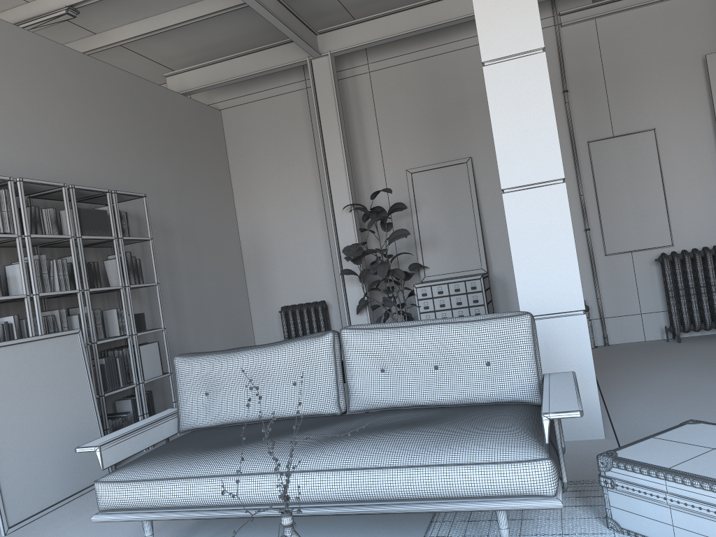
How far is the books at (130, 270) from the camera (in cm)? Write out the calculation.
Edges: (104, 265), (138, 265)
Real size ≈ 30.1 cm
Size in pixels = 138 - 104 = 34 px
Focal length ≈ 620 px
Distance = focal length * real size / size in pixels = 620 * 30.1 / 34 = 548.9 cm
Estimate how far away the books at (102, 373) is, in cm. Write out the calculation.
Edges: (94, 359), (104, 393)
Real size ≈ 29.1 cm
Size in pixels = sqrt((104 - 94)^2 + (393 - 359)^2) = 35 px
Distance = focal length * real size / size in pixels = 620 * 29.1 / 35 = 515.5 cm
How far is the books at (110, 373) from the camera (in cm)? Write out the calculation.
Edges: (107, 356), (112, 391)
Real size ≈ 29.5 cm
Size in pixels = sqrt((112 - 107)^2 + (391 - 356)^2) = 35 px
Distance = focal length * real size / size in pixels = 620 * 29.5 / 35 = 522.6 cm
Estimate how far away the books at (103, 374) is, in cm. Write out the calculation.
Edges: (101, 357), (110, 391)
Real size ≈ 29.0 cm
Size in pixels = sqrt((110 - 101)^2 + (391 - 357)^2) = 35 px
Distance = focal length * real size / size in pixels = 620 * 29.0 / 35 = 513.7 cm
